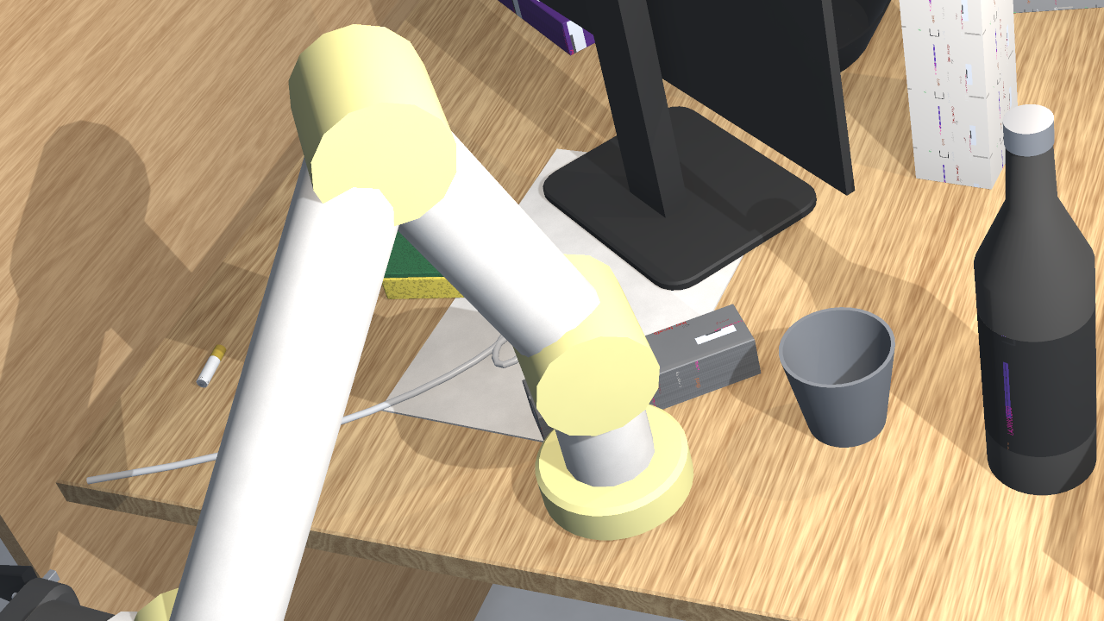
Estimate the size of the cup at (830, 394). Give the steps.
Physical span ≈ 10.3 cm
Edge pixels: (825, 444), (841, 307)
Span in the image = √((841 - 825)² + (444 - 307)²) = 138 px
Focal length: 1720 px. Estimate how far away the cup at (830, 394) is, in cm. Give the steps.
Depth = focal length × physical span / span in the image = 1720 × 10.3 / 138 = 128.4 cm
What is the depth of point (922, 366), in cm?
132.9
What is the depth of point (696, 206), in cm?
151.4
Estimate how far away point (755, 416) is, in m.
1.33
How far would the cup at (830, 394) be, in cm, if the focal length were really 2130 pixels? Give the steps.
Depth = focal length × physical span / span in the image = 2130 × 10.3 / 138 = 159.0 cm
